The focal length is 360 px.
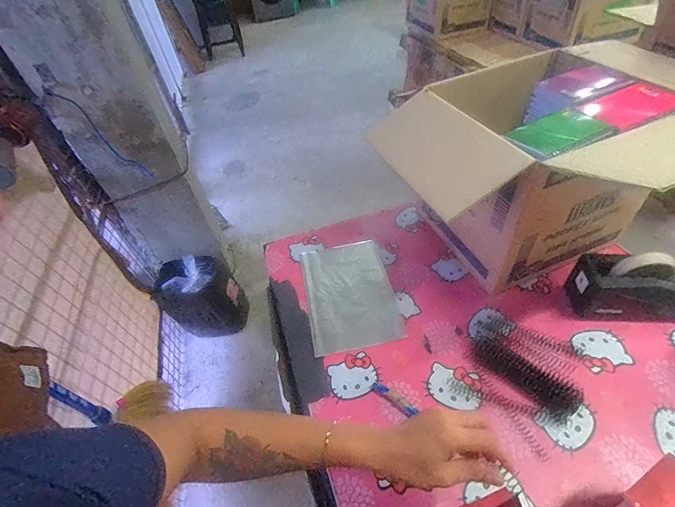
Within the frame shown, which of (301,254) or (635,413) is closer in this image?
(635,413)

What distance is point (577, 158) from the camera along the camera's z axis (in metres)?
0.475

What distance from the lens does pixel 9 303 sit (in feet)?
2.723

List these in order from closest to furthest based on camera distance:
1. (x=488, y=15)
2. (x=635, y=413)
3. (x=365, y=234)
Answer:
(x=635, y=413)
(x=365, y=234)
(x=488, y=15)

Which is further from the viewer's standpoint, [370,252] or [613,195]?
[370,252]

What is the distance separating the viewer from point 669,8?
744 millimetres

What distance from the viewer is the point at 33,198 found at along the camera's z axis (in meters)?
0.973

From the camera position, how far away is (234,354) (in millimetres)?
1689

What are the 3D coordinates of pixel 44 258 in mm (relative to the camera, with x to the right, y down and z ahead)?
(-804, 14, 982)

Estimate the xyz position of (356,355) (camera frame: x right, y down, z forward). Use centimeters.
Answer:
(3.4, 18.0, 63.3)

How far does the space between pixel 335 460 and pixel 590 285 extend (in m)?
0.516

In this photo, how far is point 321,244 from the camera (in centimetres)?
83.9

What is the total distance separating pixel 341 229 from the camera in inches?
33.96

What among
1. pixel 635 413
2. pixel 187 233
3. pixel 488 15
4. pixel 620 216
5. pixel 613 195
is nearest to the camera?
pixel 635 413

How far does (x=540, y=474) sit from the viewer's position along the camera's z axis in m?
0.487

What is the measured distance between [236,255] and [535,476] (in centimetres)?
182.2

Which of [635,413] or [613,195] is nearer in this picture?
[635,413]

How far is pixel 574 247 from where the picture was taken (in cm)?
67.5

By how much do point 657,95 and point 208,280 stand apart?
1.582 metres

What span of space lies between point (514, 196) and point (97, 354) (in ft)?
3.959

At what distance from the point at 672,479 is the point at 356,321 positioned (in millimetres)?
449

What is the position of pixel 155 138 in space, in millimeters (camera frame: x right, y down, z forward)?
(-674, -425, 1324)

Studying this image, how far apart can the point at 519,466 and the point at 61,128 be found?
152.5 cm
